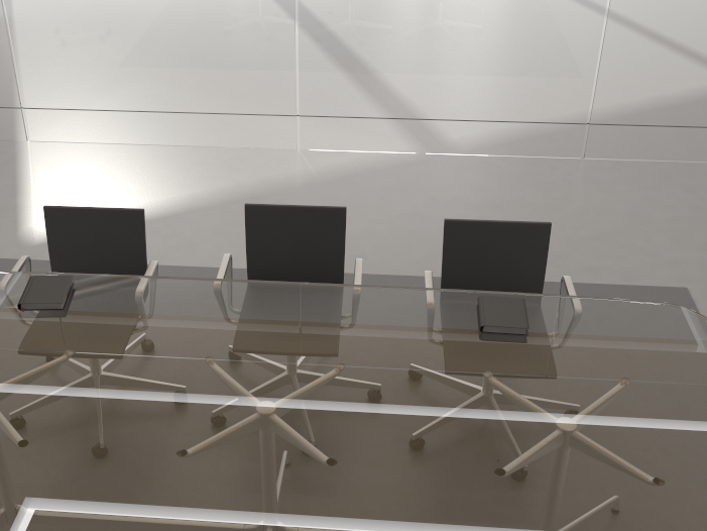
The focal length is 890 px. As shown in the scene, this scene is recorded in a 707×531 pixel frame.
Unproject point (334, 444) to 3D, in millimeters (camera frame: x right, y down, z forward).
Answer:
(-56, 518, 2602)

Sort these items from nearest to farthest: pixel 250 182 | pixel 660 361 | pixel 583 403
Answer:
pixel 583 403
pixel 660 361
pixel 250 182

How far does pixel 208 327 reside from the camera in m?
3.07

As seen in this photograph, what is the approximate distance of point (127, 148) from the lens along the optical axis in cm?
598

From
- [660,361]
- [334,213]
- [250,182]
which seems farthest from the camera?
[250,182]

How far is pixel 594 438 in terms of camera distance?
8.71 feet

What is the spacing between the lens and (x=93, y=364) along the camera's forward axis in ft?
9.45

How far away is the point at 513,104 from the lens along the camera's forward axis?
18.9 feet

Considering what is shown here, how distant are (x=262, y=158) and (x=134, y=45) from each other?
1.09 m

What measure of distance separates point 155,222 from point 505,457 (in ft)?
10.2

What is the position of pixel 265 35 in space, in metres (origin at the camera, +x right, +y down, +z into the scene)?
(-0.55, -1.45, 5.59)

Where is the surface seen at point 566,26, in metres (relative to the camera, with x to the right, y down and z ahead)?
(1.29, -1.45, 5.49)

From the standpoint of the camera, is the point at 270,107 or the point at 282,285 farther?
the point at 270,107

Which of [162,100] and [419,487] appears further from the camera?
[162,100]

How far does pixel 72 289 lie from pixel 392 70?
306cm

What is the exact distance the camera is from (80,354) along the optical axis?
2.92 m

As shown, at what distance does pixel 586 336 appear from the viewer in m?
3.07

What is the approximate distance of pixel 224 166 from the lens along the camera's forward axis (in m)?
5.78

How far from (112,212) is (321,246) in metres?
0.87

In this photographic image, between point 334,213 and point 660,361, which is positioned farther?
point 334,213

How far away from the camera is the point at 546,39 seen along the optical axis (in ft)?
18.2

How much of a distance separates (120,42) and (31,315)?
3.04 meters

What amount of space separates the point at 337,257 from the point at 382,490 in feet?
4.70
